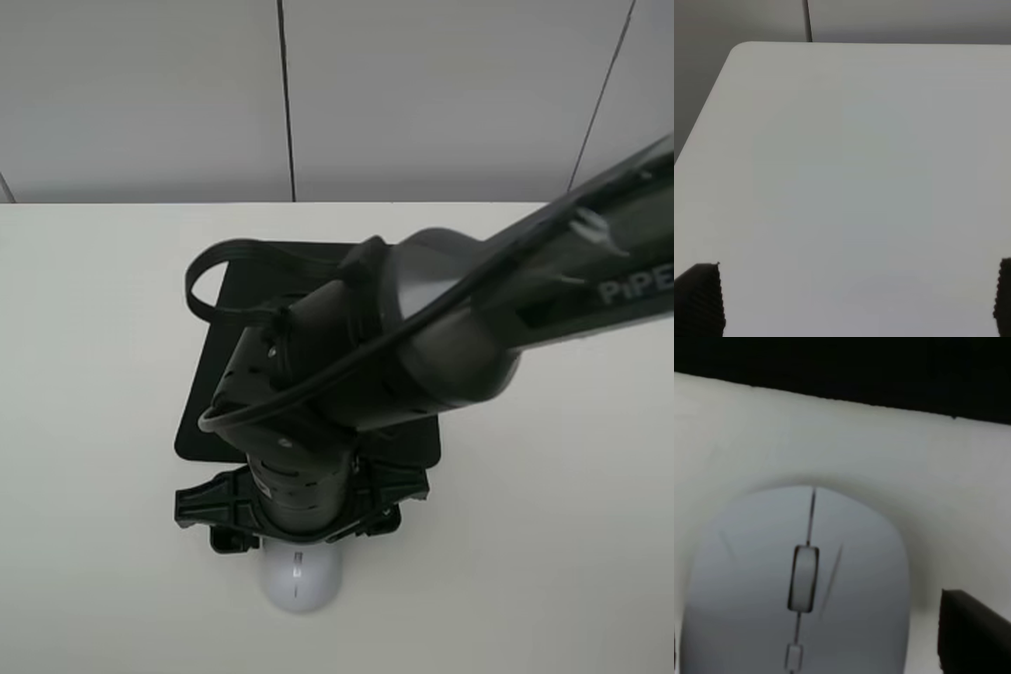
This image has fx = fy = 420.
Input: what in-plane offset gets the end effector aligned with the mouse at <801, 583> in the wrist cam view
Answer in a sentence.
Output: Shift it 0.2 centimetres left and 1.2 centimetres up.
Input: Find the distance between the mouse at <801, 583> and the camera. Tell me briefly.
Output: Roughly 11.3 centimetres from the viewpoint.
